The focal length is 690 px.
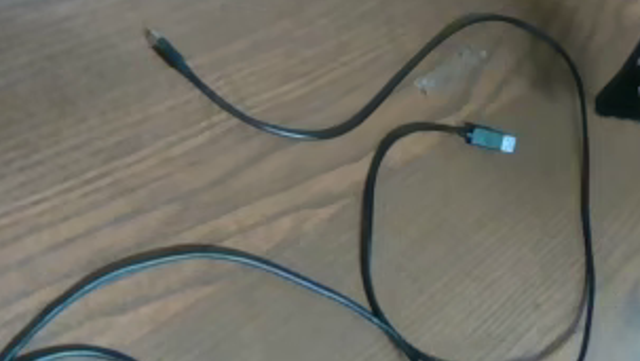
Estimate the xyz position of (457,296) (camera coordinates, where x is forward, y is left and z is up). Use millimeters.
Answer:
(461, -94, -79)

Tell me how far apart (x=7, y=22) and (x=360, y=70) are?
21.9cm

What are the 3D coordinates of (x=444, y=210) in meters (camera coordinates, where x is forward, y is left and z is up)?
(0.480, -0.089, -0.021)

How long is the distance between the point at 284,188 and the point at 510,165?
0.188 m

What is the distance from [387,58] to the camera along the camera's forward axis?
0.503 m

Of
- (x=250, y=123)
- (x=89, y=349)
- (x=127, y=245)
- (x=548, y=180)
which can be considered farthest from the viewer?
(x=548, y=180)

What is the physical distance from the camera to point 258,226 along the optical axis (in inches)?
16.59

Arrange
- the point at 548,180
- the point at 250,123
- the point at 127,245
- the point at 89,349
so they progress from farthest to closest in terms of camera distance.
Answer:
the point at 548,180
the point at 250,123
the point at 127,245
the point at 89,349

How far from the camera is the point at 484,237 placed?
486mm

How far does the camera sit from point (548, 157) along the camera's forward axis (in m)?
0.537

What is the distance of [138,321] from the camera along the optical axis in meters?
0.378

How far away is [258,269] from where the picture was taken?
413 mm

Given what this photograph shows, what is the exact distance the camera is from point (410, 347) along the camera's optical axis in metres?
0.432

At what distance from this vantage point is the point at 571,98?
1.872 ft

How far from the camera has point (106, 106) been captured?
410mm

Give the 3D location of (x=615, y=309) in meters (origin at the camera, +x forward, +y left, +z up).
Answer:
(0.514, -0.233, -0.101)

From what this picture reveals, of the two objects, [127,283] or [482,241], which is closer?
[127,283]

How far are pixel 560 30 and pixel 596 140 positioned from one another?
106mm

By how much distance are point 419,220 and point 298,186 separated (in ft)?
0.292

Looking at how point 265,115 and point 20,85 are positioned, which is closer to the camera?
point 20,85

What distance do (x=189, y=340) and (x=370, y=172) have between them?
0.529ft

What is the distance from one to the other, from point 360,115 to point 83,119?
0.579 ft
